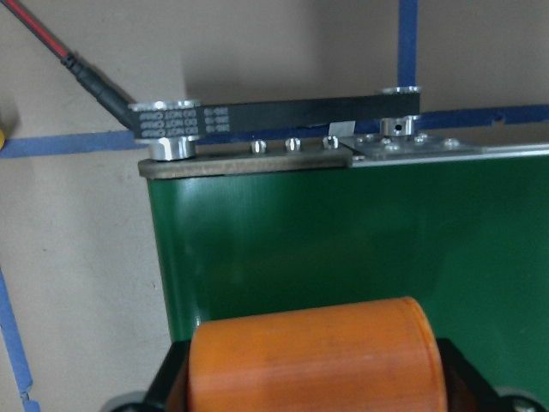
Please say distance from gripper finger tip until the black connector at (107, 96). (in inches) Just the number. 6
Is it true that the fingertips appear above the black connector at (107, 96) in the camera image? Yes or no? no
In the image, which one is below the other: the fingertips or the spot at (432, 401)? the spot at (432, 401)
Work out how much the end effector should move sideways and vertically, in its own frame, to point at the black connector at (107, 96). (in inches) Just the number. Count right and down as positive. (-4, -4)
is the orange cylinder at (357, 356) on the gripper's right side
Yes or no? yes
